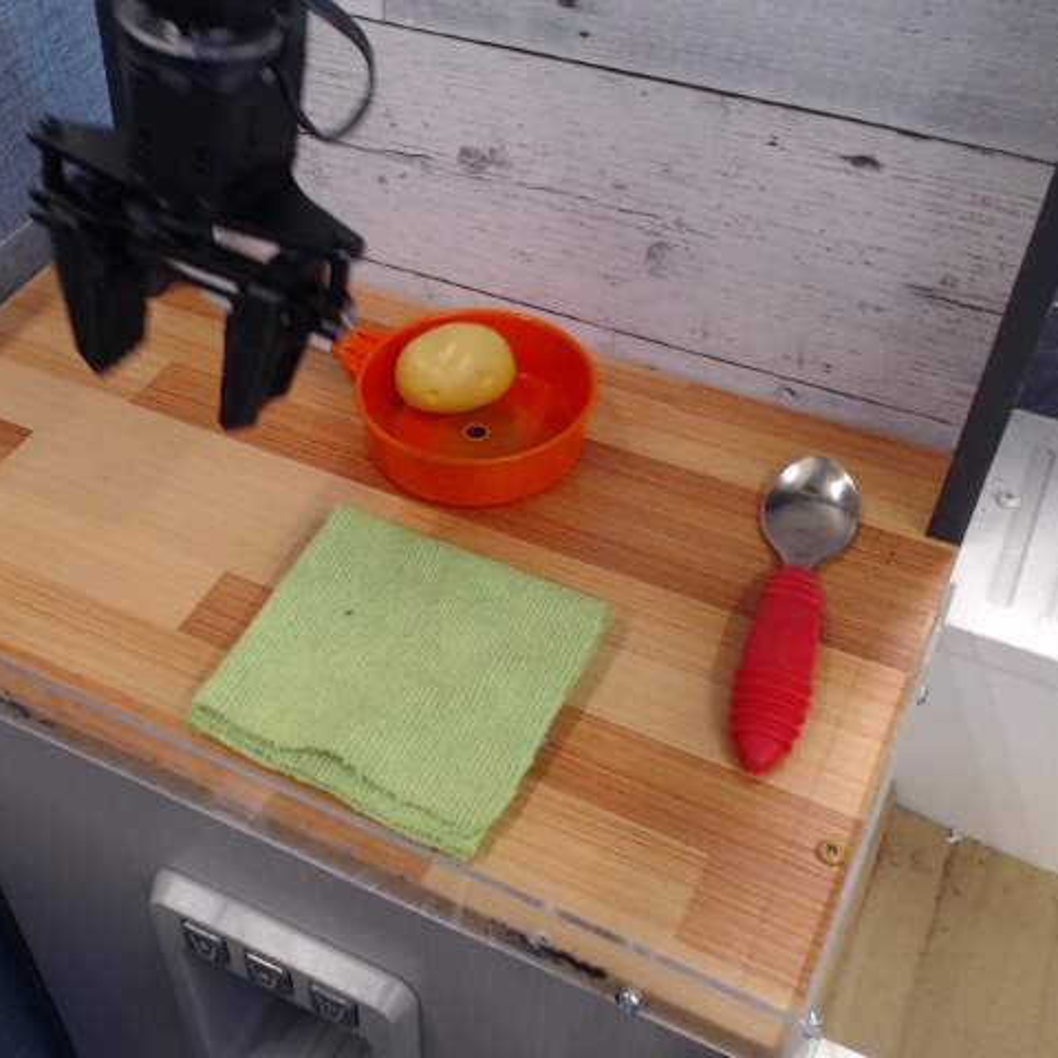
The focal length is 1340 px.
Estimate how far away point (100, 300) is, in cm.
39.0
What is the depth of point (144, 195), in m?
0.358
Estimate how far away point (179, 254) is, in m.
0.374
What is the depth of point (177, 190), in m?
0.353
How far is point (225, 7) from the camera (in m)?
0.318
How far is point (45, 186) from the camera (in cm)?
38.5
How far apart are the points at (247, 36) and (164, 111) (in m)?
0.029
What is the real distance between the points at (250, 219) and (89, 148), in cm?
5.4
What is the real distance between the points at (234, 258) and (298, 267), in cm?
2.3
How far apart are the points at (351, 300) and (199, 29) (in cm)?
8.0
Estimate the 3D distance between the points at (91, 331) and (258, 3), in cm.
11.1
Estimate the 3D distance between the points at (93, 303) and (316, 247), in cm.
7.7
